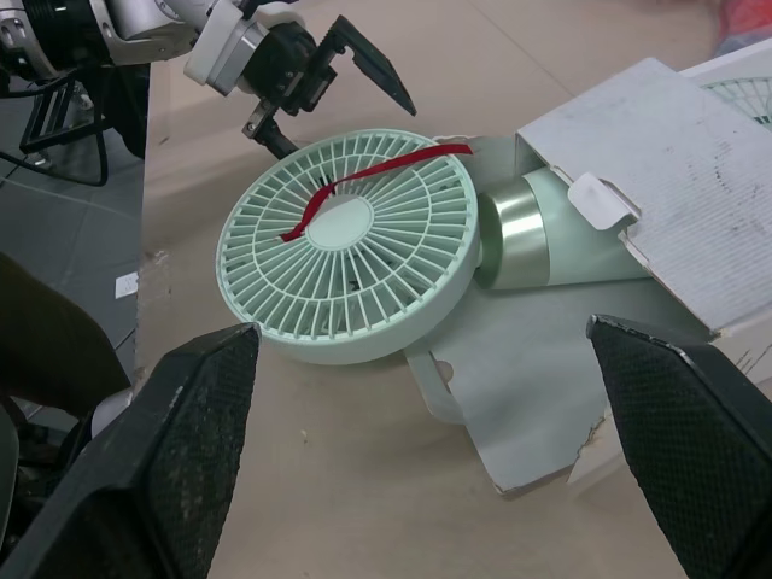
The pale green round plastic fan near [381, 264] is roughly 0.14m across.
